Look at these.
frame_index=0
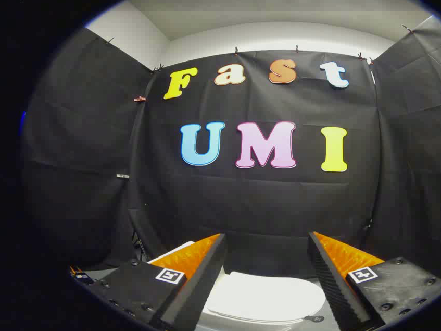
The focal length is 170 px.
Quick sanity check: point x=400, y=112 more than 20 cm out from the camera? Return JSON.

{"result": true}

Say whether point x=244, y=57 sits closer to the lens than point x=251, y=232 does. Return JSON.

{"result": false}

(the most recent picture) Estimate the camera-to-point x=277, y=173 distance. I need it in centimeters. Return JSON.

{"result_cm": 90.1}

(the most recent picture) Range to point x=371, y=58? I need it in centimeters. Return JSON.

{"result_cm": 68.4}

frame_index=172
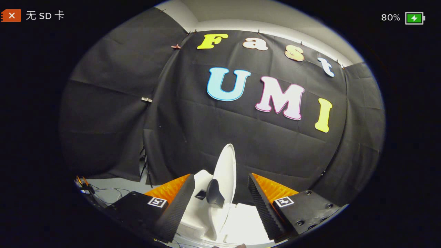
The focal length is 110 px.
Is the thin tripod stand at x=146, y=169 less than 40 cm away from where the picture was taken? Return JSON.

{"result": false}

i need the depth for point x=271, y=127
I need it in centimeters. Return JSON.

{"result_cm": 71.3}

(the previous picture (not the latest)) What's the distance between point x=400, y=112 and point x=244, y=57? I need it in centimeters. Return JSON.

{"result_cm": 120.8}

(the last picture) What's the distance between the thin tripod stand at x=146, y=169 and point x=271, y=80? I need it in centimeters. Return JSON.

{"result_cm": 143.5}

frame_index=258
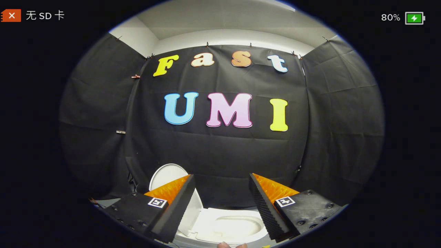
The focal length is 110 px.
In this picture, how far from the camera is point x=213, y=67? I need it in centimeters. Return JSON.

{"result_cm": 92.2}

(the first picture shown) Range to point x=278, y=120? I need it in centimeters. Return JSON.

{"result_cm": 94.4}

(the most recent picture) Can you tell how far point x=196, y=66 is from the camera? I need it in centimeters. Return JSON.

{"result_cm": 93.8}

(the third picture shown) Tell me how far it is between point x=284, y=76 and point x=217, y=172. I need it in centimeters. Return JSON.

{"result_cm": 112.8}

